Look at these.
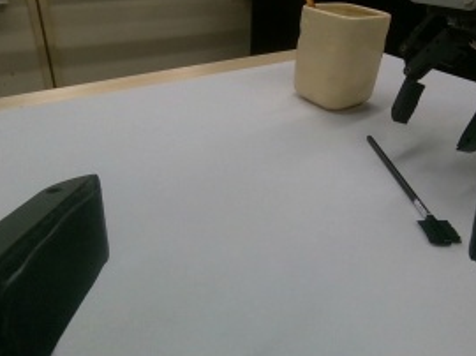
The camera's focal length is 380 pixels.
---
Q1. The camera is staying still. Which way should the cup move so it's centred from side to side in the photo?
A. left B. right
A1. A. left

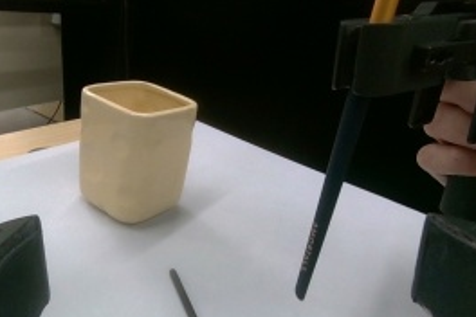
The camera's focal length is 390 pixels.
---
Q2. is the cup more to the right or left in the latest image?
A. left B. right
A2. A. left

